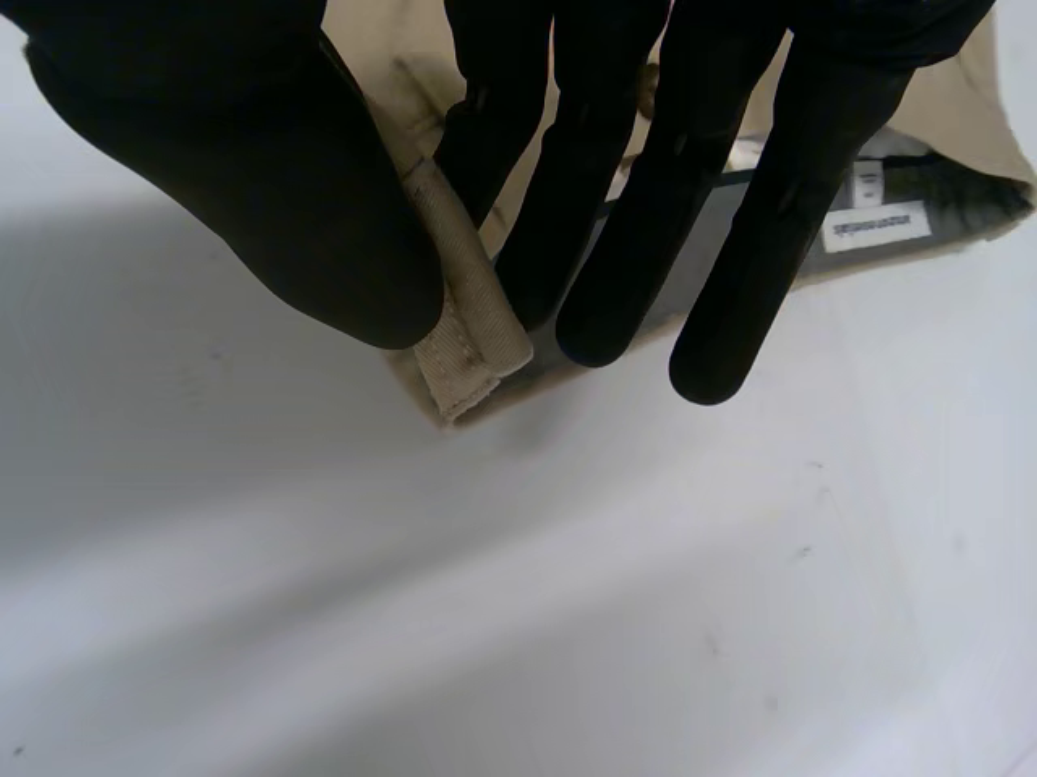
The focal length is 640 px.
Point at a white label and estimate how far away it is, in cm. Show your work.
Location: (869, 177)
Edges: (867, 161), (867, 206)
Size in pixels = 206 - 161 = 45 px
Real size ≈ 2.1 cm
Distance = focal length * real size / size in pixels = 640 * 2.1 / 45 = 29.9 cm
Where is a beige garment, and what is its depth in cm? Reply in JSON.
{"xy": [379, 44], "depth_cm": 19.1}
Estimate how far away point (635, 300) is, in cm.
14.3
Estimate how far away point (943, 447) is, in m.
0.285
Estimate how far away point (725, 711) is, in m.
0.220
